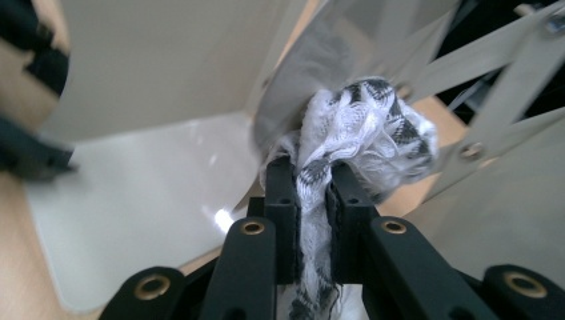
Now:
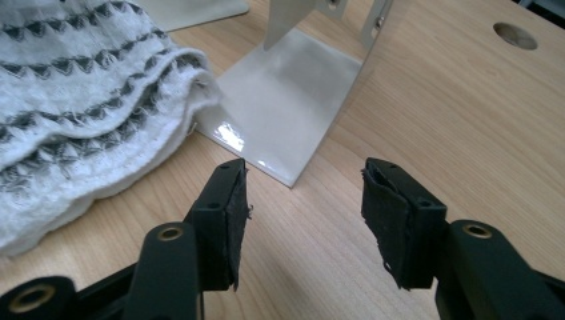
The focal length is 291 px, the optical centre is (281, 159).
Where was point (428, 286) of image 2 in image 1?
on the gripper
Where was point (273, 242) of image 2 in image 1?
out of view
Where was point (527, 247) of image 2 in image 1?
out of view
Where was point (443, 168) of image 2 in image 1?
out of view
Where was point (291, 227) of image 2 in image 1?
out of view
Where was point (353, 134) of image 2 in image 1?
out of view
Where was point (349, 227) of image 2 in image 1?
out of view
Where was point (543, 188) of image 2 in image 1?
out of view
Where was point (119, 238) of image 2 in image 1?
out of view
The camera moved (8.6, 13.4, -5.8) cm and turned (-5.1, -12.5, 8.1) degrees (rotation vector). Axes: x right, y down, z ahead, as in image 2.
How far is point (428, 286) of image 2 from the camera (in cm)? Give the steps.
Same point in image 1: it moves with the camera, so can't triangulate
Depth ≈ 7.5 cm
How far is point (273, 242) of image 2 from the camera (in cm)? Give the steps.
Same point in image 1: out of view, so can't triangulate
Depth ≈ 14.4 cm
